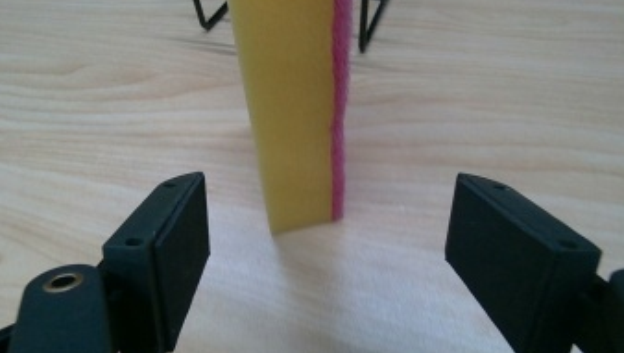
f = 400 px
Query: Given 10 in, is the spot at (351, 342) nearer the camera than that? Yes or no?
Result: yes
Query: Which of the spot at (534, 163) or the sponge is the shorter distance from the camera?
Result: the sponge
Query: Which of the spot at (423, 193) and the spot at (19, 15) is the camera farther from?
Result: the spot at (19, 15)
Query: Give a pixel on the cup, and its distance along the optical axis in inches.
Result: cup not found
